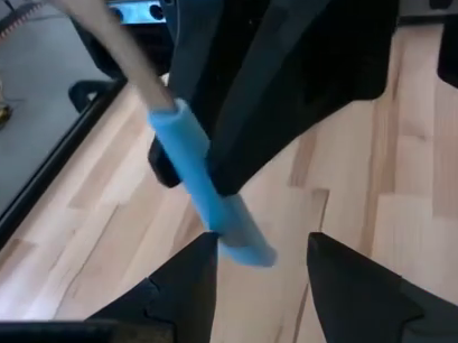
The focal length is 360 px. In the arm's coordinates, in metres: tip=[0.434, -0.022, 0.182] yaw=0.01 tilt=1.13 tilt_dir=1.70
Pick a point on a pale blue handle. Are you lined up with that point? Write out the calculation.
Pale blue handle: at (204, 186)
Spot straight below the gripper: (264, 247)
Error right in the picture ≈ -0.009 m
Error up in the picture ≈ 0.000 m
Picture right, in the arm's axes = (cos(yaw), sin(yaw)) = (cos(0.01), sin(0.01)) = (1.000, 0.010)
Picture up, in the arm's axes = (-sin(yaw), cos(yaw)) = (-0.010, 1.000)
Move = error right × picture right + error up × picture up = -0.009 × (1.000, 0.010) + 0.000 × (-0.010, 1.000) = (-0.009, 0.000) m
Target = tip + move = (0.434, -0.022) + (-0.009, 0.000) = (0.425, -0.022) m
Distance to move = √((-0.009)² + 0.000²) = 0.009 m
Lined up (within 0.02 m)? 0.009 < 0.02, so yes
